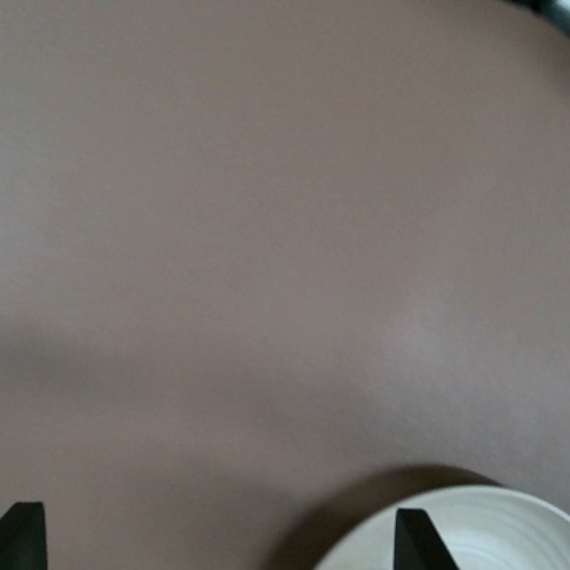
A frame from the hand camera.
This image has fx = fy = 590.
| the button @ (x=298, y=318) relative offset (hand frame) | no button in view |
